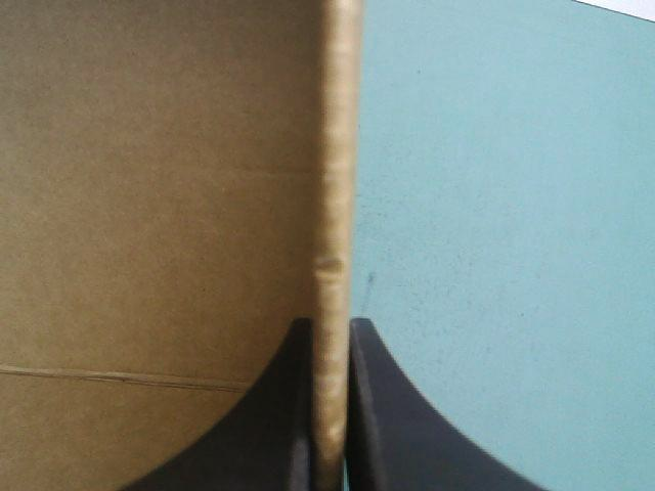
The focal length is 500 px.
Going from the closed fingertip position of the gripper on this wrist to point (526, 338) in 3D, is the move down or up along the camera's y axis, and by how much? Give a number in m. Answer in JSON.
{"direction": "down", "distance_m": 0.066}

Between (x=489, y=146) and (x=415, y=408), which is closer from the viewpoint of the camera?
(x=415, y=408)

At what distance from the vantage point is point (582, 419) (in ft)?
1.348

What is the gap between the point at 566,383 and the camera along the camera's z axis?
41.9 cm

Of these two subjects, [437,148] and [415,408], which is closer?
[415,408]

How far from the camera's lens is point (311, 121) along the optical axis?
0.161 meters

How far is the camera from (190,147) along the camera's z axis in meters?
0.167

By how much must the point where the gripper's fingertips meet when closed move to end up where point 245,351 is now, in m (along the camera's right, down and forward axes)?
(-0.030, 0.014, 0.056)

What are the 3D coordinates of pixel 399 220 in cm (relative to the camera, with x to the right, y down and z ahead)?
(6.5, -0.1, 44.9)

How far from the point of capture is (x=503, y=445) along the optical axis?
39.9 centimetres

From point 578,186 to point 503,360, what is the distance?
0.599 feet

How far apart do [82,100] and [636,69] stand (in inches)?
21.73

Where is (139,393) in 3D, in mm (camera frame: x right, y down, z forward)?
(-64, 59, 176)

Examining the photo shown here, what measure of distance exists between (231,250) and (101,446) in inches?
3.16

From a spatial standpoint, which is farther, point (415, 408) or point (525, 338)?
point (525, 338)

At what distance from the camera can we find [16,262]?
17.8 cm

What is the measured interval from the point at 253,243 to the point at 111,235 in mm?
49

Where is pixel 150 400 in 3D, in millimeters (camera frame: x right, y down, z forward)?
(-60, 62, 175)

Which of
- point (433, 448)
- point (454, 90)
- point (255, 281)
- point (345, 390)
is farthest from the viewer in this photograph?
point (454, 90)

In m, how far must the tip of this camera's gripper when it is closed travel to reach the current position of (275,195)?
0.065

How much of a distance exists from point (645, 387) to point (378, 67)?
367 millimetres

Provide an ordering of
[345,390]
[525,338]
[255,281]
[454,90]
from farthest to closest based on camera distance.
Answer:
[454,90] → [525,338] → [255,281] → [345,390]

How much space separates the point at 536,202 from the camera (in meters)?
0.468

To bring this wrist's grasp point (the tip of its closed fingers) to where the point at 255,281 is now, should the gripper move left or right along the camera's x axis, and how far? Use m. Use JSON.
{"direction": "left", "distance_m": 0.026}

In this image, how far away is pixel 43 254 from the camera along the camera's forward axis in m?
0.178

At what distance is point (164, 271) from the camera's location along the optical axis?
17.7cm

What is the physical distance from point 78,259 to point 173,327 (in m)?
0.041
